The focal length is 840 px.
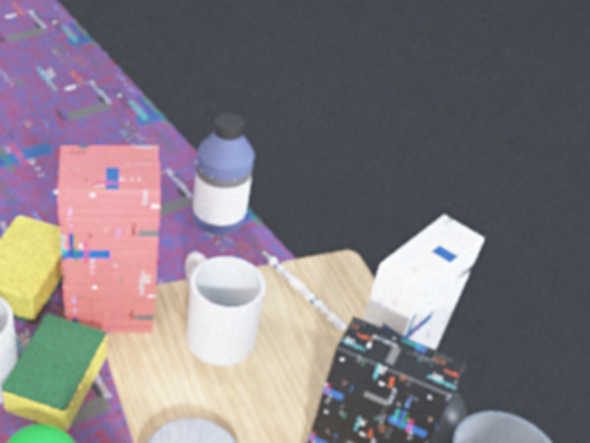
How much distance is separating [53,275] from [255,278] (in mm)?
207

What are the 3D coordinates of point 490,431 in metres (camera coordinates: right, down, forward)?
(0.158, 0.173, 0.722)

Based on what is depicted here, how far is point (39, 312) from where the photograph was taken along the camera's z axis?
0.814 meters

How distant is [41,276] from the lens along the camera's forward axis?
80.5cm

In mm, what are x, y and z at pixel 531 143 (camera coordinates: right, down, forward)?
(697, -229, 2770)

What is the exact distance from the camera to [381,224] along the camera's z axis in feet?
7.834

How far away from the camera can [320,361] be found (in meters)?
0.834

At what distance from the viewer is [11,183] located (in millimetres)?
962

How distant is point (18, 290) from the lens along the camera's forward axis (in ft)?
2.580

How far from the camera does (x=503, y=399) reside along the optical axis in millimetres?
1989

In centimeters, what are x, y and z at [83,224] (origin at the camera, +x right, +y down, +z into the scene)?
(-18.3, 0.1, 71.6)

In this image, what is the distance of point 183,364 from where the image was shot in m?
0.802

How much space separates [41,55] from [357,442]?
2.508 feet

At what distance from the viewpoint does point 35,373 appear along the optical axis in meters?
0.720
